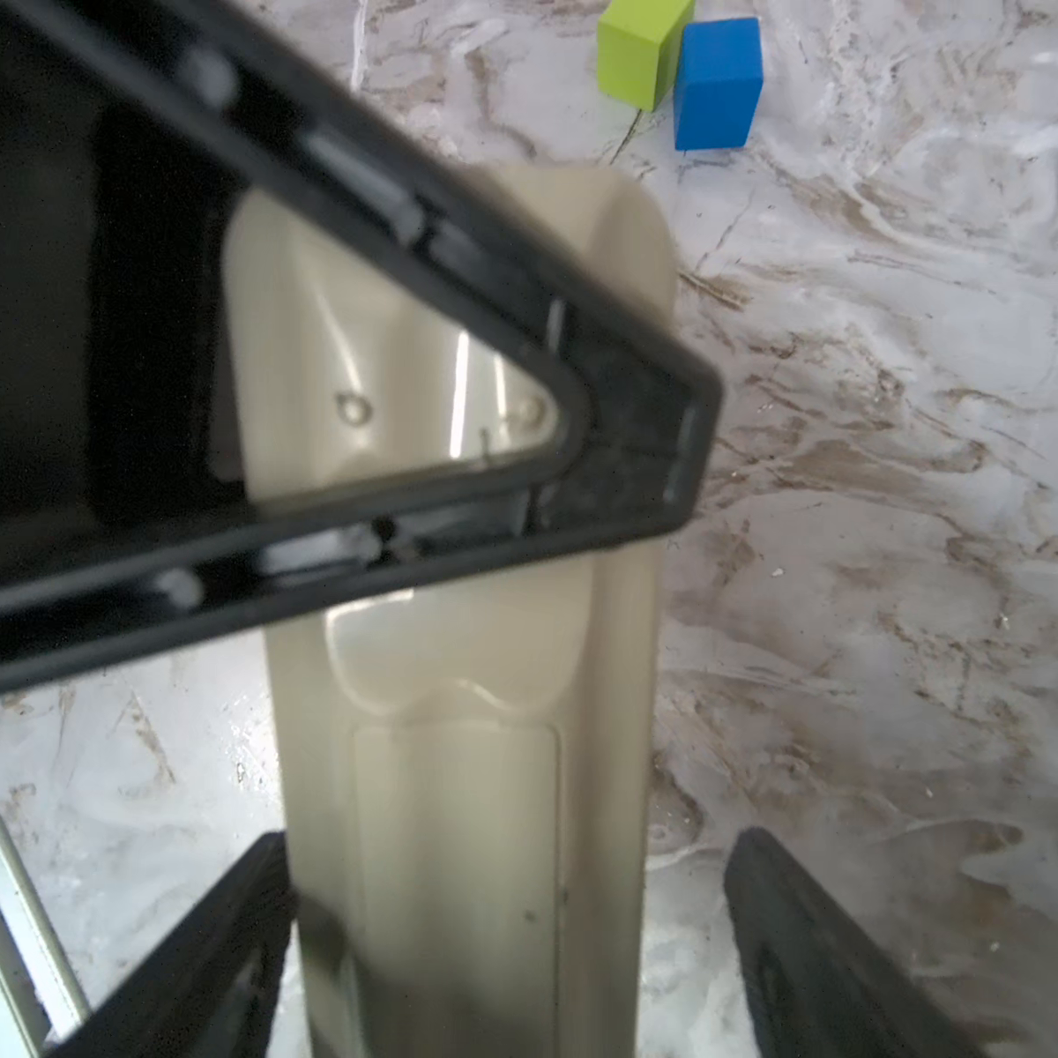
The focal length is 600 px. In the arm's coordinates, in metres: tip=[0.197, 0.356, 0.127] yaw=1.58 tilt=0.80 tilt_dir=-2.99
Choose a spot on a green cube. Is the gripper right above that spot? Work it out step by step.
Green cube: pixel (643, 45)
Spot straight below the gripper: (556, 796)
Offset right in the picture ~ 0.047 m
Offset up in the picture ~ 0.268 m
Picture right, in the arm's axes = (cos(yaw), sin(yaw)) = (cos(1.58), sin(1.58)) = (-0.009, 1.000)
Picture up, in the arm's axes = (-sin(yaw), cos(yaw)) = (-1.000, -0.009)
Move = offset right * picture right + offset up * picture up = 0.047 * (-0.009, 1.000) + 0.268 * (-1.000, -0.009) = (-0.268, 0.045) m
Target = tip + move = (0.197, 0.356) + (-0.268, 0.045) = (-0.071, 0.401) m
Length of the move = sqrt((-0.268)**2 + 0.045**2) = 0.272 m
Lined up (within 0.02 m)? 0.272 >= 0.02, so no
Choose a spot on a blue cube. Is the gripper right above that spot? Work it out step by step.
Blue cube: pixel (715, 82)
Spot straight below the gripper: (556, 796)
Offset right in the picture ~ 0.073 m
Offset up in the picture ~ 0.243 m
Picture right, in the arm's axes = (cos(yaw), sin(yaw)) = (cos(1.58), sin(1.58)) = (-0.009, 1.000)
Picture up, in the arm's axes = (-sin(yaw), cos(yaw)) = (-1.000, -0.009)
Move = offset right * picture right + offset up * picture up = 0.073 * (-0.009, 1.000) + 0.243 * (-1.000, -0.009) = (-0.244, 0.071) m
Target = tip + move = (0.197, 0.356) + (-0.244, 0.071) = (-0.047, 0.427) m
Length of the move = sqrt((-0.244)**2 + 0.071**2) = 0.254 m
Lined up (within 0.02 m)? 0.254 >= 0.02, so no
